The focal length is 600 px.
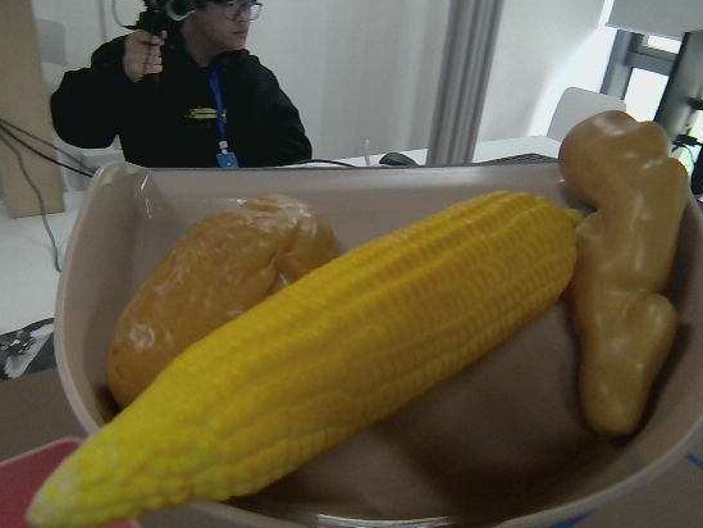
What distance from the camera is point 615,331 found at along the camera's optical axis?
0.650 ft

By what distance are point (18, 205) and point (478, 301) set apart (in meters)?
1.13

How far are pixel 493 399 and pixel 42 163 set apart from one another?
1.09 m

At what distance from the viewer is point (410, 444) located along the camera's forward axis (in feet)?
0.67

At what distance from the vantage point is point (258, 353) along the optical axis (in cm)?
14.6

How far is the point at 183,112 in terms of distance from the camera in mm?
1527

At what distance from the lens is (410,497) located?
0.20m

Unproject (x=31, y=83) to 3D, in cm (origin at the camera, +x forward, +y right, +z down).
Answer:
(102.9, -54.7, -30.8)

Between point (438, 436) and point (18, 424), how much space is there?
0.47 m

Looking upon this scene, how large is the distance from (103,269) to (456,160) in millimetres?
625

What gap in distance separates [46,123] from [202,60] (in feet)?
1.94

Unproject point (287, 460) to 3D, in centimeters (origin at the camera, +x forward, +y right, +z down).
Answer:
(14.3, -1.5, 4.7)

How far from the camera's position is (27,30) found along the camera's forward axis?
3.252ft

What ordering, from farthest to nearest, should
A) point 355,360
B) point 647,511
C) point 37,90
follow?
point 37,90
point 647,511
point 355,360

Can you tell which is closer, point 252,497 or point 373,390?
point 373,390

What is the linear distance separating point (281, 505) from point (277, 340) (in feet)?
0.21

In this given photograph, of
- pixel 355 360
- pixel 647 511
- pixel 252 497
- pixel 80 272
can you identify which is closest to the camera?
pixel 355 360

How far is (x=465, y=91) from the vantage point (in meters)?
0.73

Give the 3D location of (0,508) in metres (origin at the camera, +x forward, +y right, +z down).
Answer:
(0.384, -0.226, 0.158)

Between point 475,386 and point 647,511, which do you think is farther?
point 647,511

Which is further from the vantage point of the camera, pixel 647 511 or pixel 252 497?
pixel 647 511

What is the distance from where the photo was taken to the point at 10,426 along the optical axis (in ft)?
1.75

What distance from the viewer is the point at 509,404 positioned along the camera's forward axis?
0.21 m
